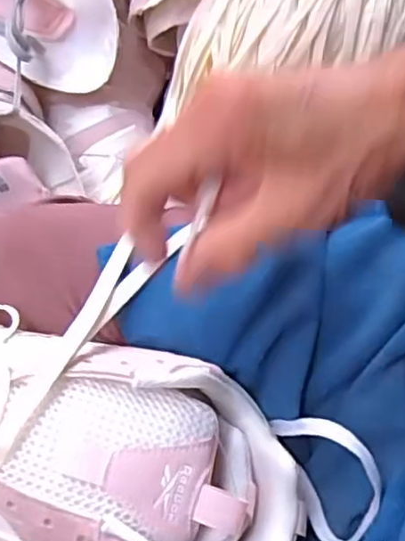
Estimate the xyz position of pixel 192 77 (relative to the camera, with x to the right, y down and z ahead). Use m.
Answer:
(-0.009, -0.177, 0.580)

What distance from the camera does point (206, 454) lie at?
12.39 inches

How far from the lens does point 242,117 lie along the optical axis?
222 millimetres

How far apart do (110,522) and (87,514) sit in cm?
1.1

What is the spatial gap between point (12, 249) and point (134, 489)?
5.90 inches

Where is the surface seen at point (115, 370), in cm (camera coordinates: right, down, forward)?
(-4.2, 4.6, 31.3)

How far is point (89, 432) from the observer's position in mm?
303

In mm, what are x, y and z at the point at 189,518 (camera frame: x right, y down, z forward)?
(-7, 110, 308)

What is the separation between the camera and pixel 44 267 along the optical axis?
356mm

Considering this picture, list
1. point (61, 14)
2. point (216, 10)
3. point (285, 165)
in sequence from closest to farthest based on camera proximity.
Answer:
point (285, 165)
point (216, 10)
point (61, 14)

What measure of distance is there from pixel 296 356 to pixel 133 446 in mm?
104

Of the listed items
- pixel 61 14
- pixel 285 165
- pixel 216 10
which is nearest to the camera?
pixel 285 165

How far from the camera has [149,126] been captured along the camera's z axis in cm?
71.4

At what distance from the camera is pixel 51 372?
309 millimetres

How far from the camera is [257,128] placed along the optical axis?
8.76 inches

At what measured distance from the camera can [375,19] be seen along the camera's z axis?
51.1 centimetres

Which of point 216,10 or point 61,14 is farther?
point 61,14

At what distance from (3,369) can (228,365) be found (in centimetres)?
11.7

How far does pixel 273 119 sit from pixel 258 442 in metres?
0.188

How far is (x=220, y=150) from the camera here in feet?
0.736

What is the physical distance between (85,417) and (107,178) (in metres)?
0.388

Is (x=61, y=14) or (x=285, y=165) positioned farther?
(x=61, y=14)

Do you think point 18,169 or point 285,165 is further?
point 18,169
